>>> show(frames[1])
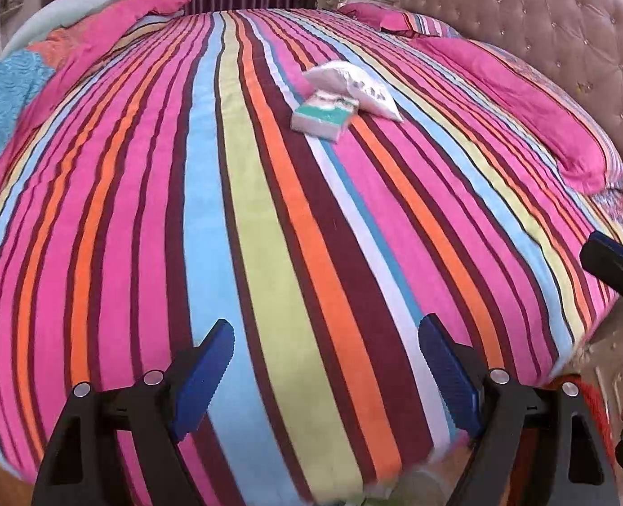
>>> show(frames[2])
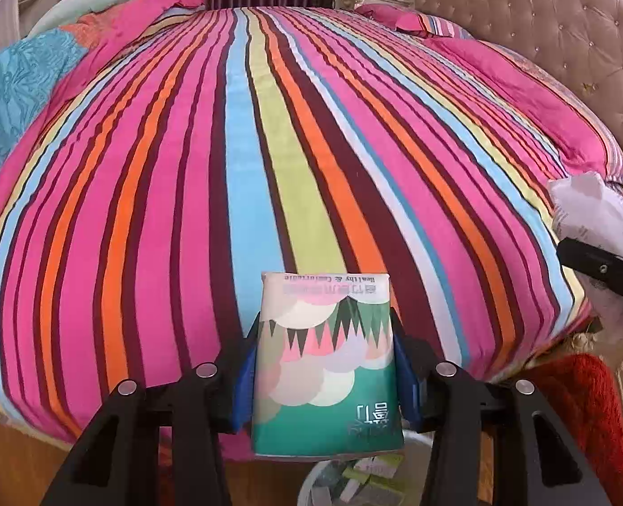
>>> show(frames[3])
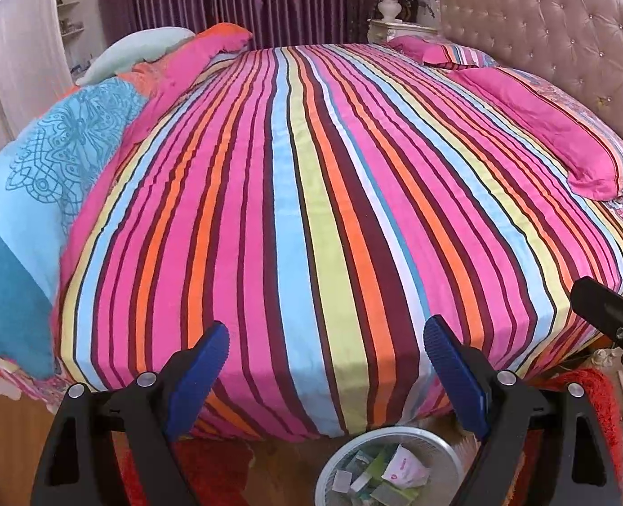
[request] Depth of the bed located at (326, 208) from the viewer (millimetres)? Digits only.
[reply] 329
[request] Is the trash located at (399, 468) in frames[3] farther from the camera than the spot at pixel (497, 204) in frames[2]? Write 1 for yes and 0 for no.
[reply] 1
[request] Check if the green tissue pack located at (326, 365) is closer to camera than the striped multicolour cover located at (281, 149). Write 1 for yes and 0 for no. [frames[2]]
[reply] 1
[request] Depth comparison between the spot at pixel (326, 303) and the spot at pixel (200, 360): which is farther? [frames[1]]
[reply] spot at pixel (326, 303)
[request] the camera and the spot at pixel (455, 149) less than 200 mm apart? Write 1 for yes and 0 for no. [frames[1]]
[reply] 0
